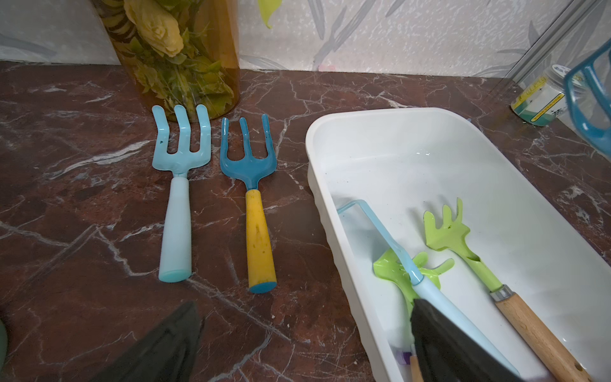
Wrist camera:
[request] From the yellow handle at column 262, row 272, how far is the wooden handle at column 550, row 350? Measure in cm. Just the number.
[reply] 27.9
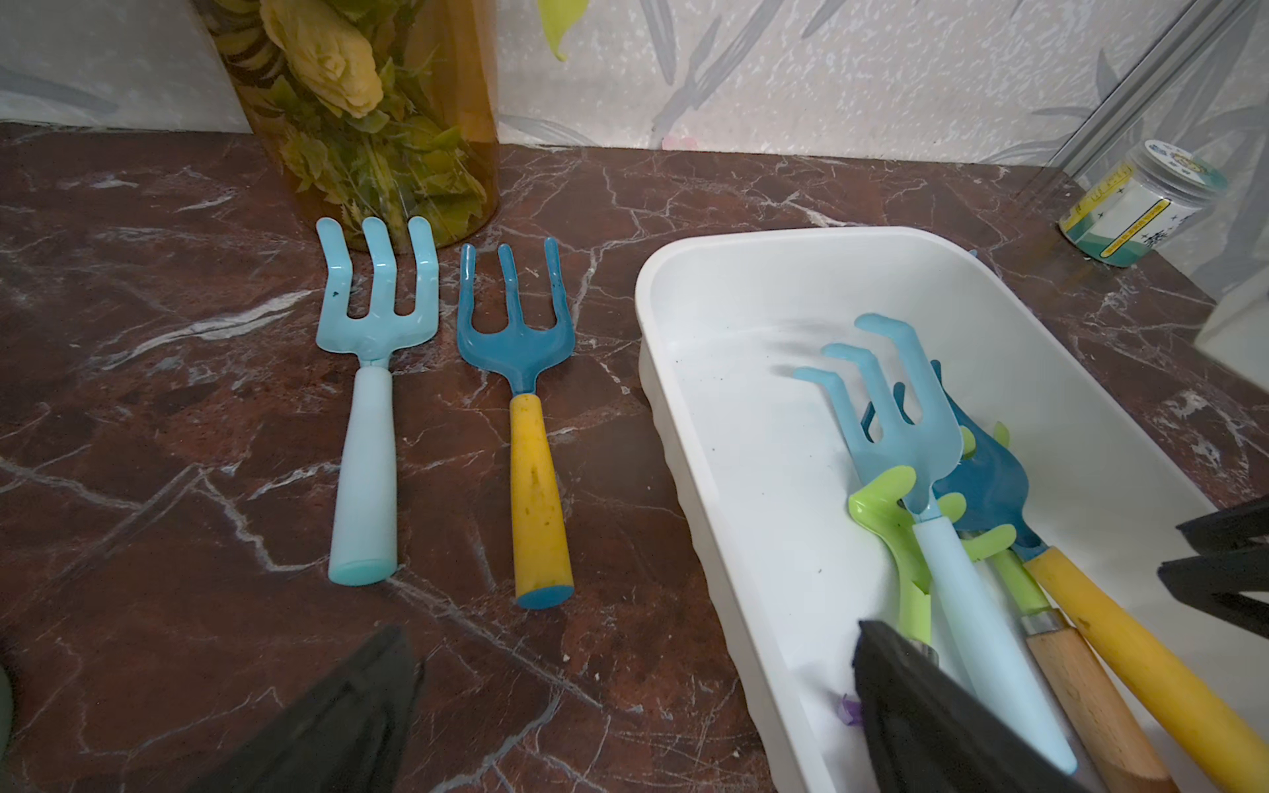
[request] From the yellow handle at column 544, row 573, how far is the wooden handle at column 1130, row 769? Measure in cm. Just the number.
[reply] 26.8
